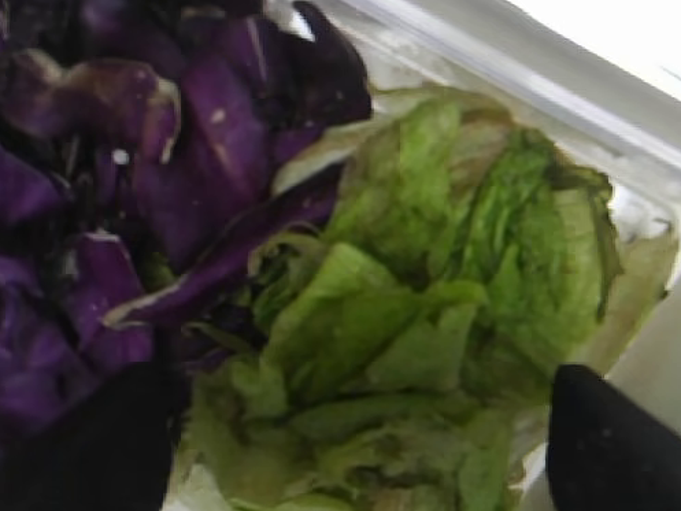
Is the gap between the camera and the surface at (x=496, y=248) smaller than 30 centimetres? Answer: Yes
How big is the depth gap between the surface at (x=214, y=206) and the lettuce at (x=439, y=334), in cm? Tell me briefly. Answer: By about 2.3 centimetres.
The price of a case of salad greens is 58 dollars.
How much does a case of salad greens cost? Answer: 58 dollars
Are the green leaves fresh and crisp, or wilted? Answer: Wilted
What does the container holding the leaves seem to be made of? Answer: Plastic
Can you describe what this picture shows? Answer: A close-up of purple cabbage pieces beside wilted green lettuce leaves in a pale container, with dark gripper fingers at the lower edges.
